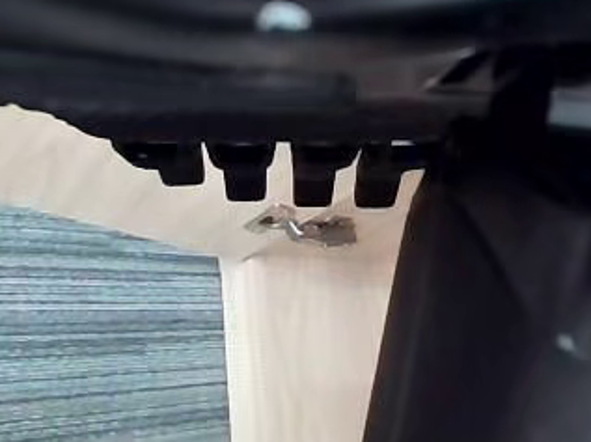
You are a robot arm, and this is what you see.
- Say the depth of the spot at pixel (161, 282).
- 57.1 centimetres.
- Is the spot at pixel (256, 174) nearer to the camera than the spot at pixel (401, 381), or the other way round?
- The nearer one is the spot at pixel (401, 381).
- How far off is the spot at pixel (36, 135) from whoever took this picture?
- Roughly 38.3 centimetres.
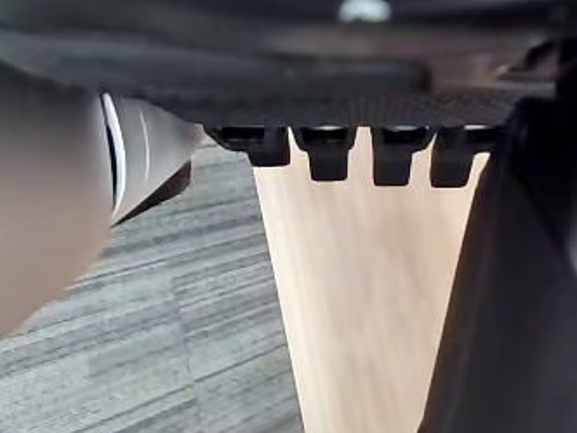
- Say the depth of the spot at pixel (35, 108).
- 10.3 centimetres.
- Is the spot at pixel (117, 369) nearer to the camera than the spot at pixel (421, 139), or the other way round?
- The nearer one is the spot at pixel (421, 139).
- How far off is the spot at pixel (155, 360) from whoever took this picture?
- Roughly 58.6 centimetres.
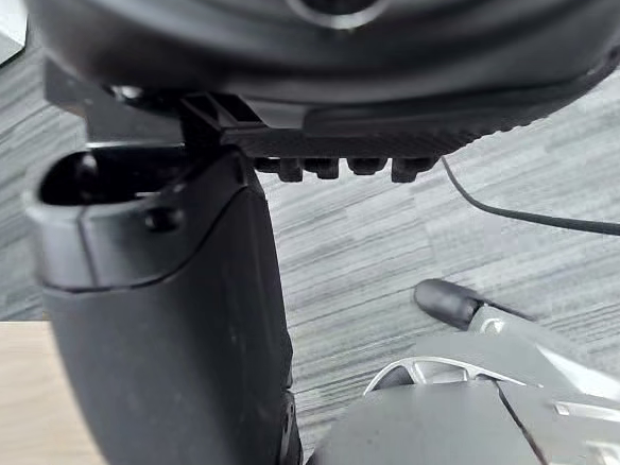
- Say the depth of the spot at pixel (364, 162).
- 9.9 centimetres.
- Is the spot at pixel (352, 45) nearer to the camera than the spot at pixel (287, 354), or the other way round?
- The nearer one is the spot at pixel (352, 45).
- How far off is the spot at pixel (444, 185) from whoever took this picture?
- Roughly 60.0 centimetres.
